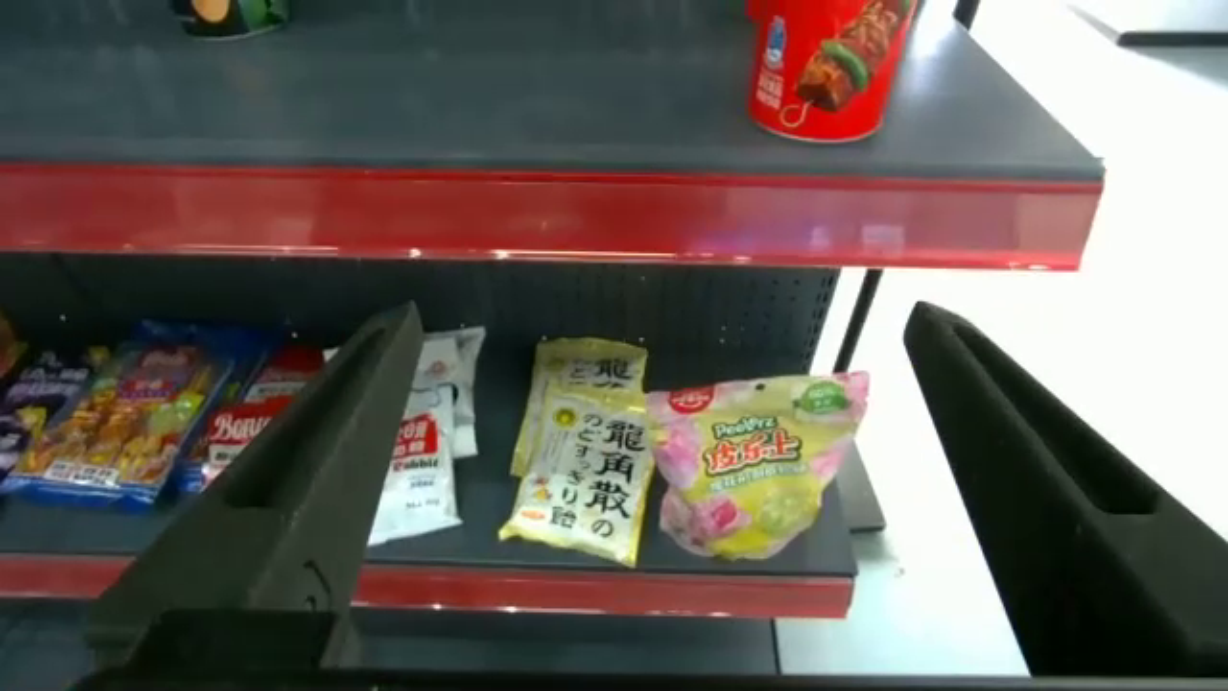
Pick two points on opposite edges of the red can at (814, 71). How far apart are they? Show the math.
Actual size ≈ 6.0 cm
Opposite edges: (755, 71), (895, 71)
Size in the image = 895 − 755 = 140 px
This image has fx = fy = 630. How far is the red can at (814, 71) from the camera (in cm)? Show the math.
Distance from the camera = focal length × actual size ÷ size in the image = 630 × 6.0 ÷ 140 = 27.0 cm
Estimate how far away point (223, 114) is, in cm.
32.0
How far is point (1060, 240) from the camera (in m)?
0.280
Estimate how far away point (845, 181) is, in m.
0.274
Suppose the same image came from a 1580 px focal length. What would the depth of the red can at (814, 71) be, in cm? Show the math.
Distance from the camera = focal length × actual size ÷ size in the image = 1580 × 6.0 ÷ 140 = 67.7 cm
